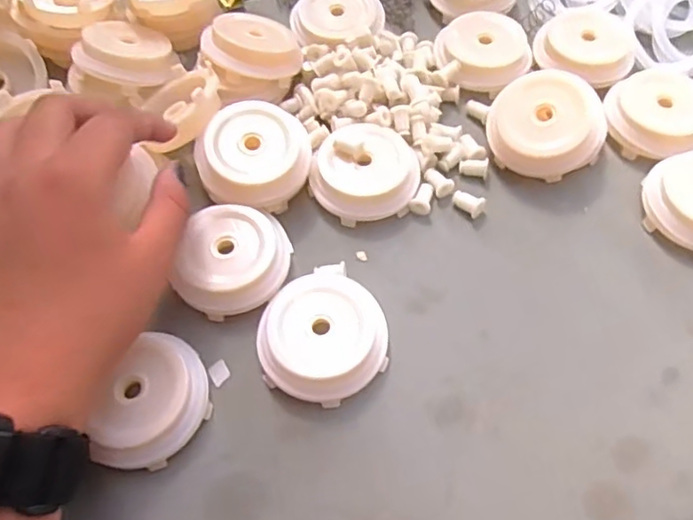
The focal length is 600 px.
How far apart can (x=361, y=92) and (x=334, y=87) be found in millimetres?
18

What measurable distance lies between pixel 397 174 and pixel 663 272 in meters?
0.141

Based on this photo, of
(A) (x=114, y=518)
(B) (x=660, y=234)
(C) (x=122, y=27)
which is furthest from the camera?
(C) (x=122, y=27)

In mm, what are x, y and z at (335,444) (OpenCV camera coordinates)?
(-5, 79, 257)

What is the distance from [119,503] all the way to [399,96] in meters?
0.245

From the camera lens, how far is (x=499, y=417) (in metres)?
0.259

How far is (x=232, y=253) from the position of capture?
28.6 cm

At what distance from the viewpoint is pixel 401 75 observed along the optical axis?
1.103 feet

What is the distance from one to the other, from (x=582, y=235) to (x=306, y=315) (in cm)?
15.0

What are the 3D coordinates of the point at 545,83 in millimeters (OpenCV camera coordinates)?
(104, -92, 310)

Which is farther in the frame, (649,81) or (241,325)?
(649,81)

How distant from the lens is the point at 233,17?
345mm

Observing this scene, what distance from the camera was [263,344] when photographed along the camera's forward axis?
265 millimetres

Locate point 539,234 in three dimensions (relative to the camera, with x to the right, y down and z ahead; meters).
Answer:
(0.100, -0.013, 0.308)

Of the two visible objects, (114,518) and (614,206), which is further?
(614,206)

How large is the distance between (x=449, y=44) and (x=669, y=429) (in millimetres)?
237

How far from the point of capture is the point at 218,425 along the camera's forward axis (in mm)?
264

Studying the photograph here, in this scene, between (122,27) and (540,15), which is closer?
(122,27)

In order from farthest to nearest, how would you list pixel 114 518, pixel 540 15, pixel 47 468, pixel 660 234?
pixel 540 15
pixel 660 234
pixel 114 518
pixel 47 468

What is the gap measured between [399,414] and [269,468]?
2.38 inches

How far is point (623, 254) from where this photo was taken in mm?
299

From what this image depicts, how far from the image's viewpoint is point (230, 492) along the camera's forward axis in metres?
0.248

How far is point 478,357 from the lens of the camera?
0.899 ft
